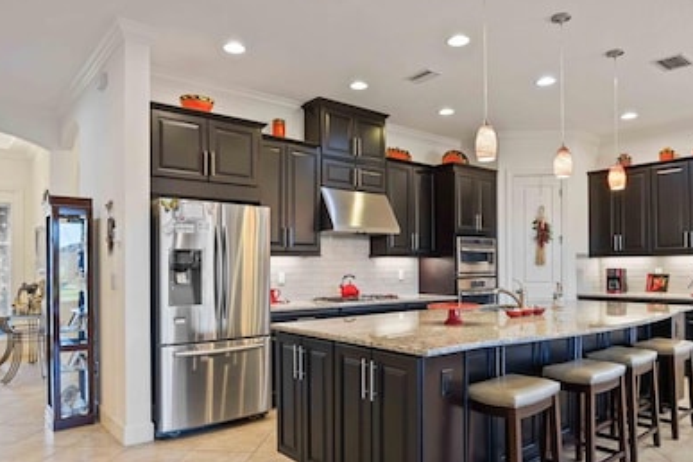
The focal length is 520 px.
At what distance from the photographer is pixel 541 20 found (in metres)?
3.69

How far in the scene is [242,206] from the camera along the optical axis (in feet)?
13.6

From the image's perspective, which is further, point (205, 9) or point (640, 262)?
point (640, 262)

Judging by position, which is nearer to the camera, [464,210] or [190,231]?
[190,231]

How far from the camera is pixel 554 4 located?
11.4 ft

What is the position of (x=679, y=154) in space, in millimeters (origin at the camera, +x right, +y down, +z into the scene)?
(4049, -903, 6291)

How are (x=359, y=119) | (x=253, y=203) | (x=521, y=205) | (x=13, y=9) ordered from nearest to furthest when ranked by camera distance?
(x=13, y=9) → (x=253, y=203) → (x=359, y=119) → (x=521, y=205)

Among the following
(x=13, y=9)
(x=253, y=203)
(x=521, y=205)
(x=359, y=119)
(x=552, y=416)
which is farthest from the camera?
(x=521, y=205)

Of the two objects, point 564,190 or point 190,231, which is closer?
point 190,231

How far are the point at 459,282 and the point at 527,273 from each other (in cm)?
117

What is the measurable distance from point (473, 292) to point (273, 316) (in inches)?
106

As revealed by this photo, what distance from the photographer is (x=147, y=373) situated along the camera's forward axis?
3688 millimetres

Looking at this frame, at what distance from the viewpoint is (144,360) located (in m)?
3.69

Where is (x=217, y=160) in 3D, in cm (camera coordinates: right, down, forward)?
(-106, -57, 434)

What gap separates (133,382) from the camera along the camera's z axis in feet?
11.9

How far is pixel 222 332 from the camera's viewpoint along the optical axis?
13.0ft

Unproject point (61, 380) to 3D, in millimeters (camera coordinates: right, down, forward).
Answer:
(-2276, 1208, 4095)

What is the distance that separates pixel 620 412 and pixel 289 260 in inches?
133

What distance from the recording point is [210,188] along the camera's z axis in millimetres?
4308

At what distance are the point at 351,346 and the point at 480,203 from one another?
423 cm

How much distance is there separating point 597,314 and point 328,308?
7.51 feet

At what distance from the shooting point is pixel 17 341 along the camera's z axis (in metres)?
6.26

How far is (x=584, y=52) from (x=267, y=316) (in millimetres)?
3340
